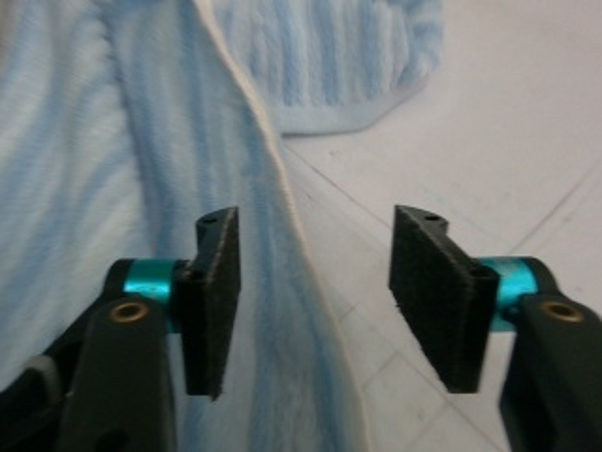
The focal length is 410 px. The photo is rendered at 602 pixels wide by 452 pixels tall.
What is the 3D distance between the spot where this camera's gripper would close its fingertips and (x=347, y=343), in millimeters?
34

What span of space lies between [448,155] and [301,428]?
0.399 feet

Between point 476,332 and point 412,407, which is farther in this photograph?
point 412,407

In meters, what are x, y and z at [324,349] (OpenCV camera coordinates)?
(0.007, 0.038, 0.126)

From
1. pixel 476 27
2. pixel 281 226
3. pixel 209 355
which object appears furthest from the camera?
pixel 476 27

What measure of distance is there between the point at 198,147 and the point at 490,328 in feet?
0.40

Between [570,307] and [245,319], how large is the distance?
7.8 cm

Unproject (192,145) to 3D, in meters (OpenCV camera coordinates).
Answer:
(-0.043, -0.031, 0.158)

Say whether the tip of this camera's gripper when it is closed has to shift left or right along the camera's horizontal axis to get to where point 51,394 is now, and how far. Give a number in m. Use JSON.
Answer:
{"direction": "left", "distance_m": 0.038}

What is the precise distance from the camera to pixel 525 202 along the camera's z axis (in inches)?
6.41

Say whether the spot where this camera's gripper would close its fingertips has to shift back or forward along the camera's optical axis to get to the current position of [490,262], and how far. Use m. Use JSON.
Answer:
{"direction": "back", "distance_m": 0.031}

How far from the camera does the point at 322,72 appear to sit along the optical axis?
0.18 meters

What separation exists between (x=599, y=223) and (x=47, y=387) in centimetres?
18.2

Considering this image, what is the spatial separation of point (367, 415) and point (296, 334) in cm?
3.1

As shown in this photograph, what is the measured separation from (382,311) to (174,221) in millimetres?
77

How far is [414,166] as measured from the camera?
0.17m

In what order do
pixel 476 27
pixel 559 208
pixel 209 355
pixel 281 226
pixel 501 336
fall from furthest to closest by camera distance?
1. pixel 476 27
2. pixel 559 208
3. pixel 281 226
4. pixel 501 336
5. pixel 209 355

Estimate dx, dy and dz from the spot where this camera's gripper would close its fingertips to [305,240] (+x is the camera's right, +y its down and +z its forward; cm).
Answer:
(0.0, -0.4, 3.0)

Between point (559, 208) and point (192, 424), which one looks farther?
point (559, 208)

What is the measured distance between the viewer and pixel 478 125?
18.5 centimetres

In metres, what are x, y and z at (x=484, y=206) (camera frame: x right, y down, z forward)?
(0.070, -0.008, 0.161)

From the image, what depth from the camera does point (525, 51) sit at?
0.22 metres

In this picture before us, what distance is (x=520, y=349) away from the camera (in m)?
0.07

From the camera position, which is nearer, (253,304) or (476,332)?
(476,332)

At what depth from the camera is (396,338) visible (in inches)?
5.12

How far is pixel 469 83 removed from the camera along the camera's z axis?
0.20 meters

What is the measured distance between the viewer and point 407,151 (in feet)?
0.57
